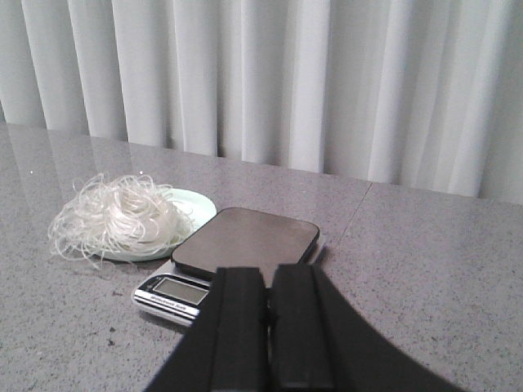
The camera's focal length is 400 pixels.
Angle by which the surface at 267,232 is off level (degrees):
2
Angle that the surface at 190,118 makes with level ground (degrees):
90
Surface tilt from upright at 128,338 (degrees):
90
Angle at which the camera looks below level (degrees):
26
